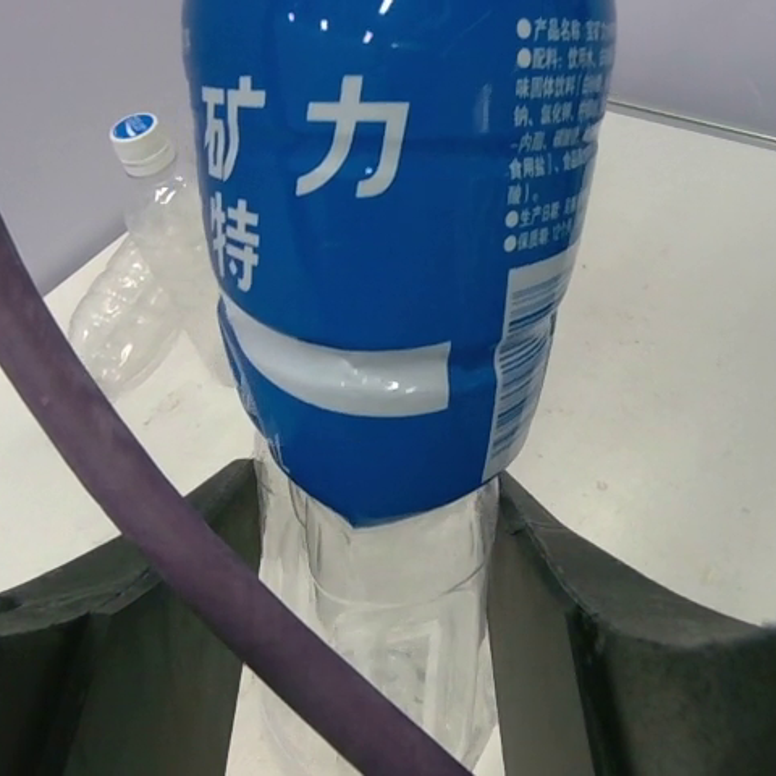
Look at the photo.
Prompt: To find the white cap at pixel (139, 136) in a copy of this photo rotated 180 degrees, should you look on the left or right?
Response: Right

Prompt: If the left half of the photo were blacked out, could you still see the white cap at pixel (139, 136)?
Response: No

